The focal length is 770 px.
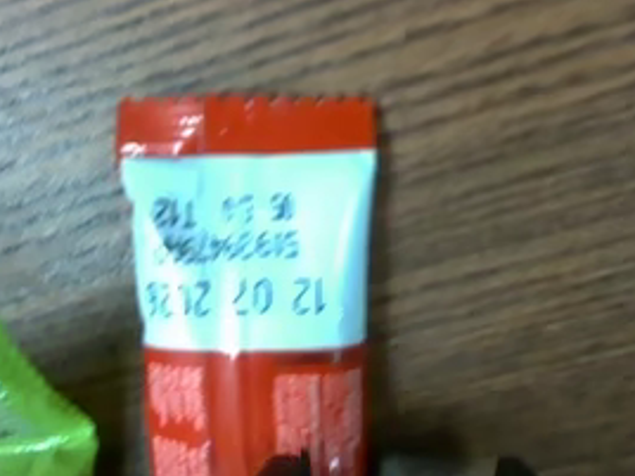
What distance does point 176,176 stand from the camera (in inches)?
3.97

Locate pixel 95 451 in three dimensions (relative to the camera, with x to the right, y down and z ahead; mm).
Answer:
(-30, 30, 111)

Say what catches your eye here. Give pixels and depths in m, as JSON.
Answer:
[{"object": "red packet", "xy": [252, 342], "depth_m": 0.100}]

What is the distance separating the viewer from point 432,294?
0.337ft

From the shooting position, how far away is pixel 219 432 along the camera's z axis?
103 mm

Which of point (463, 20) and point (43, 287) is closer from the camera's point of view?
point (463, 20)

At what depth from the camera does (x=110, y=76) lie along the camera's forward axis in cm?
11.1

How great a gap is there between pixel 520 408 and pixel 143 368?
0.05 meters

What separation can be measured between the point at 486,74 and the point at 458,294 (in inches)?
1.15

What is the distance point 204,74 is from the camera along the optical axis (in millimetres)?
107

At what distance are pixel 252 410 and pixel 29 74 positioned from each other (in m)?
0.06

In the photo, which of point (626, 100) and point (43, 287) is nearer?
point (626, 100)

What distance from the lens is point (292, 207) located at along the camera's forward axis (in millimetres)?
99

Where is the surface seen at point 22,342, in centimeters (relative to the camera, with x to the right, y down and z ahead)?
(-4.3, 1.5, 12.0)

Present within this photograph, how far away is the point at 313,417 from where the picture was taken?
0.332 feet

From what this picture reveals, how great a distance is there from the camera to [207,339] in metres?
0.10
